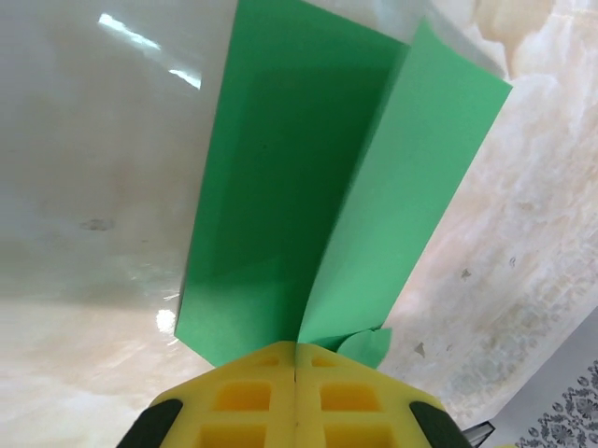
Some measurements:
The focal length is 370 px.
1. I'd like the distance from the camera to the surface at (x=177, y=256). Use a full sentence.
In this image, the depth of the surface at (x=177, y=256) is roughly 9.1 centimetres.
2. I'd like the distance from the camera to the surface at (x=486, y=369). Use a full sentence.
In this image, the depth of the surface at (x=486, y=369) is roughly 35.4 centimetres.
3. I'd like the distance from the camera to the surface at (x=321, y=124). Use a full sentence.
In this image, the depth of the surface at (x=321, y=124) is roughly 8.7 centimetres.
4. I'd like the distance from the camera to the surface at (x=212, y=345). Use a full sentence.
In this image, the depth of the surface at (x=212, y=345) is roughly 10.9 centimetres.
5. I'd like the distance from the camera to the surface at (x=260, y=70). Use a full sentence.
In this image, the depth of the surface at (x=260, y=70) is roughly 7.6 centimetres.
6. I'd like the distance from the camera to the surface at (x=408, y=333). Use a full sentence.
In this image, the depth of the surface at (x=408, y=333) is roughly 19.7 centimetres.
